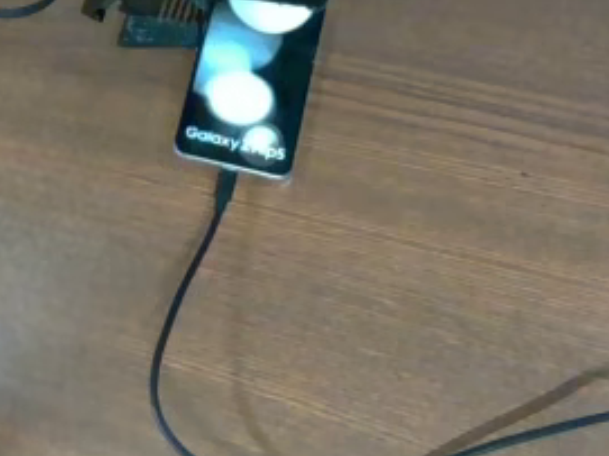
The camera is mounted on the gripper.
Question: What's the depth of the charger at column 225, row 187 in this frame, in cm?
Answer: 43.8 cm, roughly.

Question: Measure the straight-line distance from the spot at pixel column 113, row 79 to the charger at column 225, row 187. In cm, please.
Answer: Around 11.7 cm.

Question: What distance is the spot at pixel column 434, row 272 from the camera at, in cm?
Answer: 40.5 cm or so.

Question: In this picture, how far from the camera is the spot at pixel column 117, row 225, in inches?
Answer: Roughly 17.5 in.

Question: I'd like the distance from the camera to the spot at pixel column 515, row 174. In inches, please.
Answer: I'd estimate 16.3 in.

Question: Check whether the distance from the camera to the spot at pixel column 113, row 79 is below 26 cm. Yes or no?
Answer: No.

